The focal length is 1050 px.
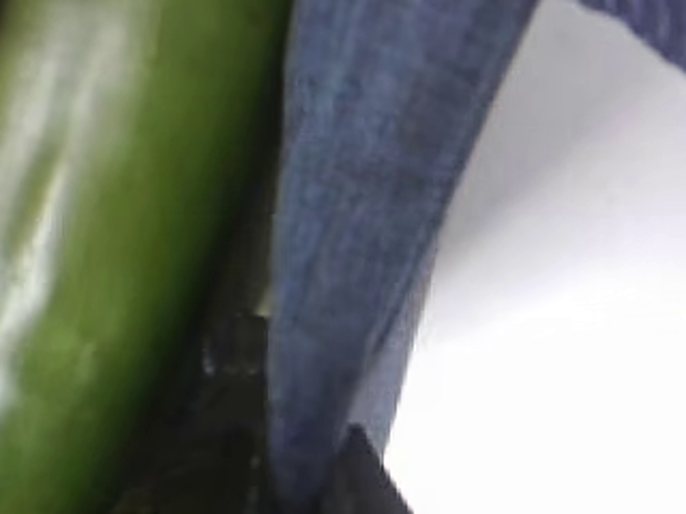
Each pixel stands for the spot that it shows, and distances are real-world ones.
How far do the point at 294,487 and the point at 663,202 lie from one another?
0.171 meters

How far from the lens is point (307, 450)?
10.6cm

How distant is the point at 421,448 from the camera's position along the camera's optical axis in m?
0.273

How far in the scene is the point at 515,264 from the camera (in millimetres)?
262

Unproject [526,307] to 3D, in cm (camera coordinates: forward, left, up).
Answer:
(26.2, -4.5, -1.3)

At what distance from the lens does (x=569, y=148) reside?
0.256 metres

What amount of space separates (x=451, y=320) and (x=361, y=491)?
171mm

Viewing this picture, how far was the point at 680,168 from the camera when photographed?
0.248m

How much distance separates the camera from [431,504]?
0.274 m

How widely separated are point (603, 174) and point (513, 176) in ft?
0.070

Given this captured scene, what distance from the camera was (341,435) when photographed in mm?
110

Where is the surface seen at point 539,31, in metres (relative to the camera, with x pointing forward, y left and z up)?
(0.257, -0.047, 0.054)

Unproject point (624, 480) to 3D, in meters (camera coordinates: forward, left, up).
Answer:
(0.257, -0.068, -0.054)

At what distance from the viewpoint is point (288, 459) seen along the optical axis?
104 millimetres

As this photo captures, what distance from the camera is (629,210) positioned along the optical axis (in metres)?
0.253
